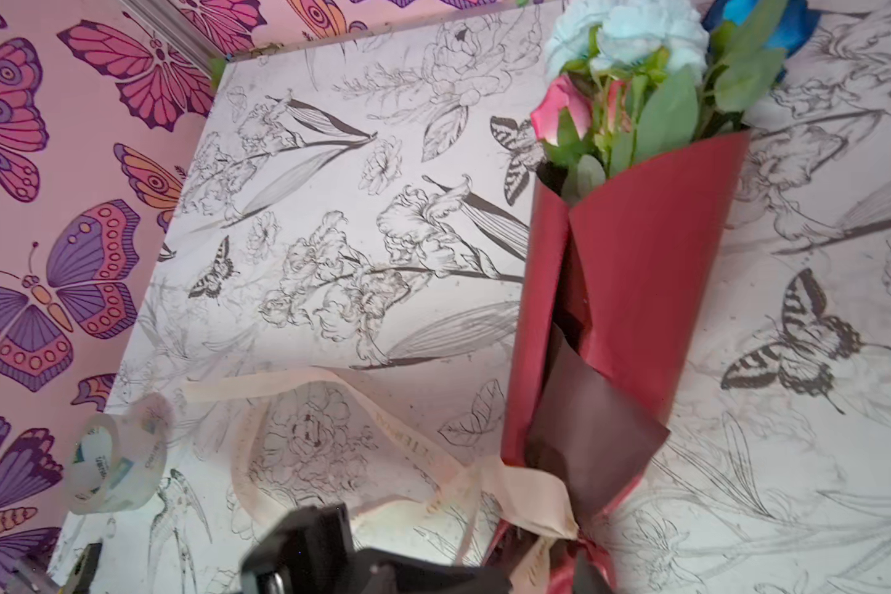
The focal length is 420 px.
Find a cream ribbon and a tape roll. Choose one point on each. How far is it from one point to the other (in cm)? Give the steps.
Cream ribbon: at (528, 493), depth ≈ 22.7 cm
Tape roll: at (114, 469), depth ≈ 44.7 cm
Gap in the image plane ≈ 42.3 cm
Depth gap = 44.7 − 22.7 = 22.0 cm
Straight-line distance = √(gap in the image plane² + depth gap²) = √(42.3² + 22.0²) = 47.7 cm
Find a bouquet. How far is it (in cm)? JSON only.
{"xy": [656, 74], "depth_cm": 27.9}
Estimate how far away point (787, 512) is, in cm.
25.3
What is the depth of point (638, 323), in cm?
23.2
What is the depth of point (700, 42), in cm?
25.8
